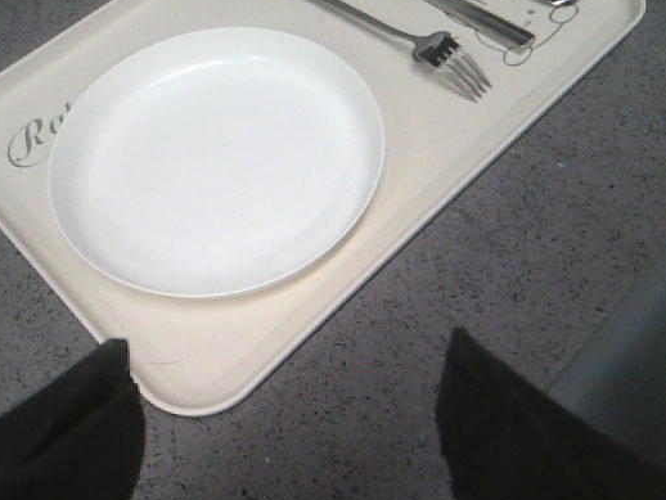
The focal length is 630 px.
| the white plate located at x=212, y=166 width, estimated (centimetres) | 18.6 |
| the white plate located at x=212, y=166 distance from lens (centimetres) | 36.3 |
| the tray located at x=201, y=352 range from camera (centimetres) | 30.5 |
